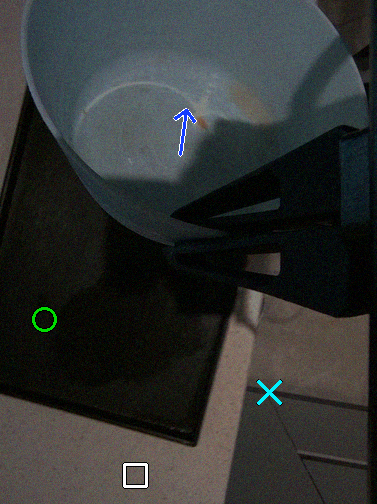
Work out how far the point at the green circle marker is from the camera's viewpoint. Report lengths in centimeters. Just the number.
34.7
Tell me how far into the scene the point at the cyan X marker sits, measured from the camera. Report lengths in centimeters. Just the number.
117.7
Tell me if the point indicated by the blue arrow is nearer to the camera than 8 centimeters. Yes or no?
No
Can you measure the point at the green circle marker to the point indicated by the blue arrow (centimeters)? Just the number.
26.9
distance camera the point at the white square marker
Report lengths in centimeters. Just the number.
34.4
